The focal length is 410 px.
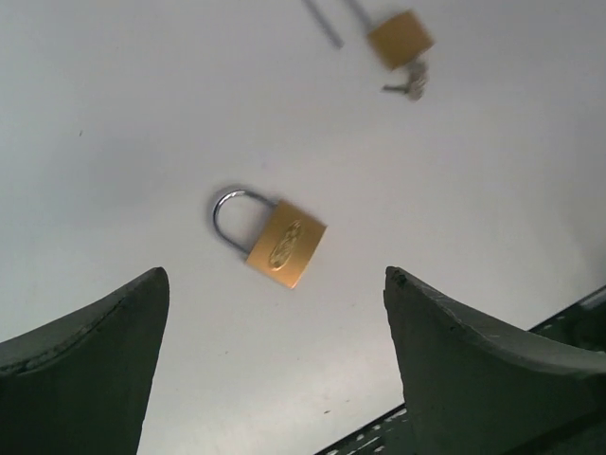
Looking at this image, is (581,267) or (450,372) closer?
(450,372)

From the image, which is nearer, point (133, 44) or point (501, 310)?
point (133, 44)

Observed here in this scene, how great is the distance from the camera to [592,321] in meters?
0.44

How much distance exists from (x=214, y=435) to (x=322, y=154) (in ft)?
0.89

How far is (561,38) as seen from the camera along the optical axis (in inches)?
19.31

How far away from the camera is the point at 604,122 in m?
0.49

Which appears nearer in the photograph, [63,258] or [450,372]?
[450,372]

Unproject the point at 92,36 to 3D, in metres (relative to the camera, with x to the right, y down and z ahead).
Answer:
(-0.194, -0.175, 0.361)

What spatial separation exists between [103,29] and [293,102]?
0.19 meters

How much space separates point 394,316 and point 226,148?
280mm

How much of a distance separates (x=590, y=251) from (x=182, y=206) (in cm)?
43.8

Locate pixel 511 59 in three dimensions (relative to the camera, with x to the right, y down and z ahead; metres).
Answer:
(0.235, -0.189, 0.470)

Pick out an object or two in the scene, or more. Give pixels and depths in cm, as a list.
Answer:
- padlock (284, 244): 36.3 cm

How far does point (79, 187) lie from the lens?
34.1cm

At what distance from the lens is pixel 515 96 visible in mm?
464

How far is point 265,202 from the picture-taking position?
380 millimetres

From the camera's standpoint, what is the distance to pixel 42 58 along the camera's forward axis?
1.140ft

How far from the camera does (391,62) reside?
0.42 metres
